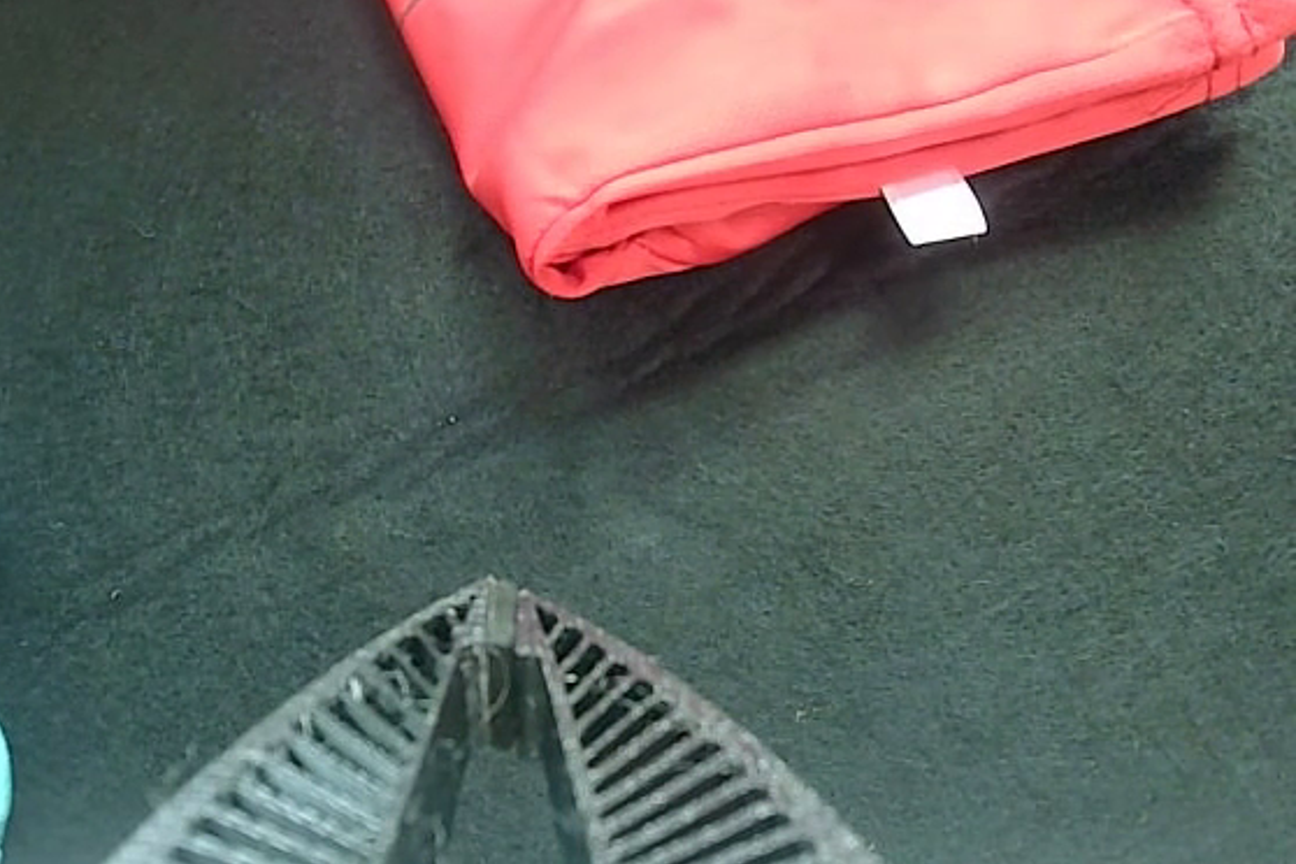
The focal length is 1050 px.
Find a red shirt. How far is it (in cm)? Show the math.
Position in the image: (786, 68)
Edges: (430, 102), (1211, 102)
Apparent size = 1211 - 430 = 781 px
Actual size ~ 14.9 cm
Depth = focal length * actual size / apparent size = 1050 * 14.9 / 781 = 20.0 cm
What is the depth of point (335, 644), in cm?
20.5
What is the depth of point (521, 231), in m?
0.189
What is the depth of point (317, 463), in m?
0.217
